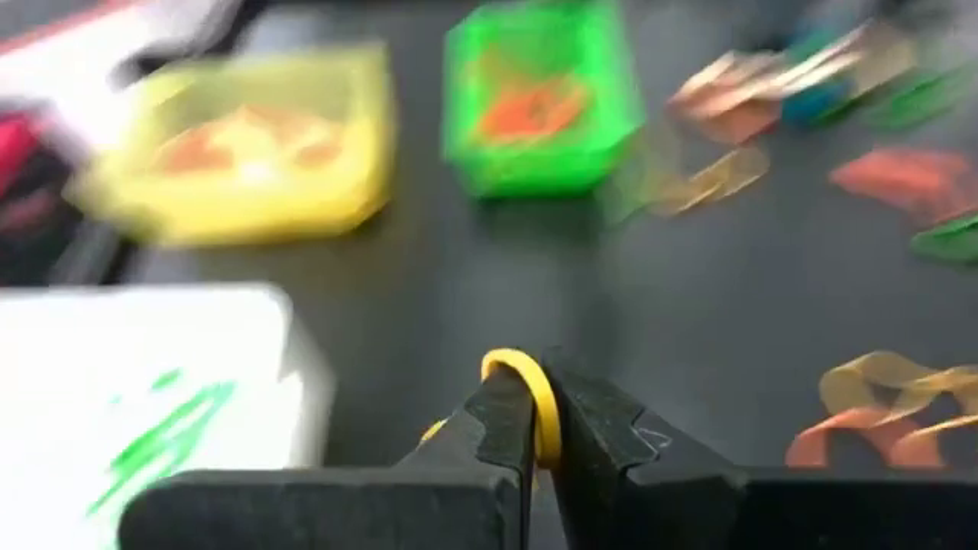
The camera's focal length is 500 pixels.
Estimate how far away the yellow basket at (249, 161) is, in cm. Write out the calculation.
Physical size ~ 14.2 cm
Edges: (222, 63), (240, 241)
Size in pixels = sqrt((240 - 222)**2 + (241 - 63)**2) = 179 px
Distance from the camera = focal length * physical size / size in pixels = 500 * 14.2 / 179 = 39.7 cm
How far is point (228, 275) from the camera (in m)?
0.35
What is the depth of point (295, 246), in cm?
36.4
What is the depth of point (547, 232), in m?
0.35
